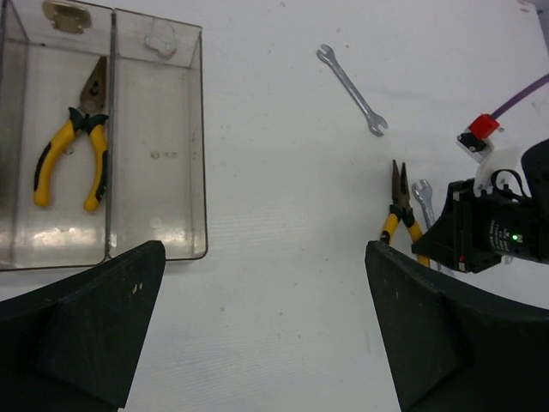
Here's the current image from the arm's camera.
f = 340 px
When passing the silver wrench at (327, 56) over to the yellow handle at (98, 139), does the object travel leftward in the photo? yes
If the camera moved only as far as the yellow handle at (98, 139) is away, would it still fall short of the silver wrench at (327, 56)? yes
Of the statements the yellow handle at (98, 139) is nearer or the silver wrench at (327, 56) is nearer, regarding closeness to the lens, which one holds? the yellow handle is nearer
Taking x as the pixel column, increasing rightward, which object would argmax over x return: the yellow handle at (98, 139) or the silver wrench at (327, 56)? the silver wrench
